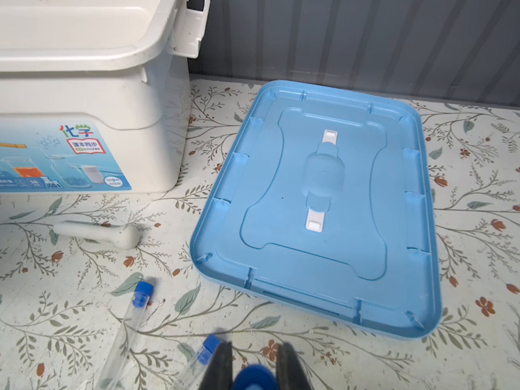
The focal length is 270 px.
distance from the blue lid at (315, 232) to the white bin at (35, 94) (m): 0.277
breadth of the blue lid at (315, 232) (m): 0.253
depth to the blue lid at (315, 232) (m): 0.302
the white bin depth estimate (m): 0.217
